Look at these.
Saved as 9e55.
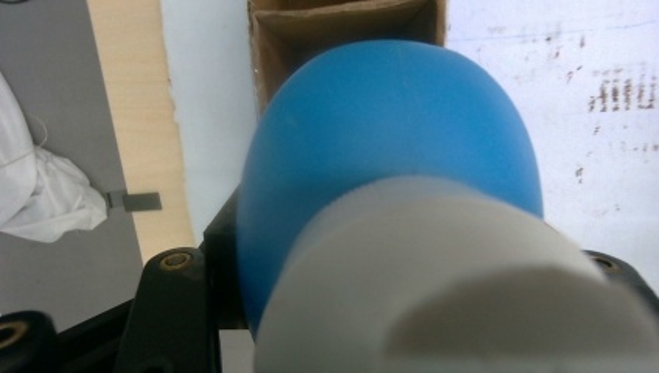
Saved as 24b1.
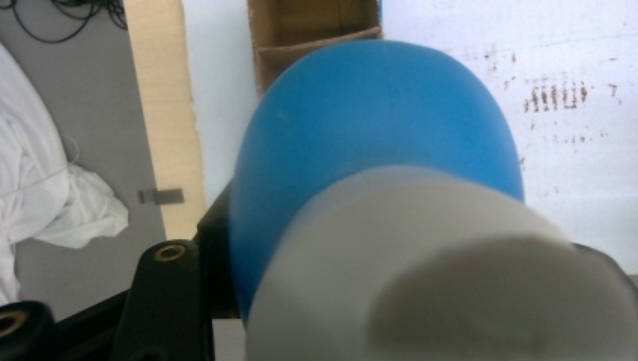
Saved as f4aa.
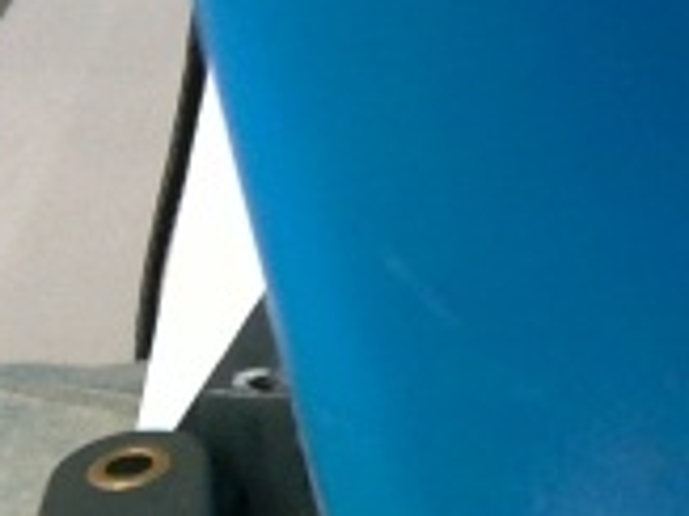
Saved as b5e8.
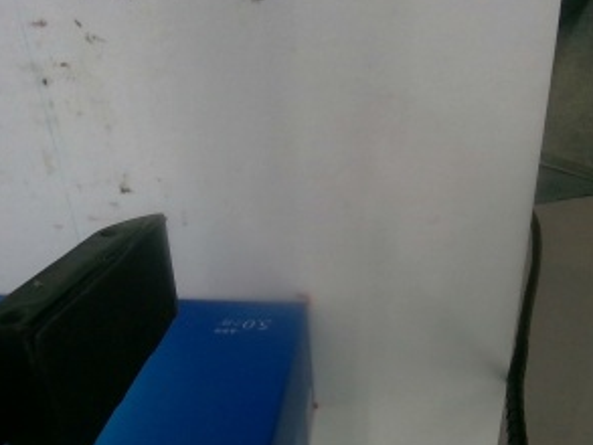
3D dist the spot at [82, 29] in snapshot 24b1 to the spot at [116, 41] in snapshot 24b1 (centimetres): 12.4
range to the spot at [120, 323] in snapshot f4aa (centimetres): 117.0
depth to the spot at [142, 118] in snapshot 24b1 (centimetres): 111.5
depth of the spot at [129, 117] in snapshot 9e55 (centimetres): 37.0
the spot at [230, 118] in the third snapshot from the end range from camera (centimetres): 43.2
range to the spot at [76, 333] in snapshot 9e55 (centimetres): 7.5
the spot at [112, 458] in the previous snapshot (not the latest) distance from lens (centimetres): 8.2
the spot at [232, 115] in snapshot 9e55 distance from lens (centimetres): 35.2
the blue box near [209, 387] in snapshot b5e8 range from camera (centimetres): 23.5
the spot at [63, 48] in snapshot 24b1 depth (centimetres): 109.1
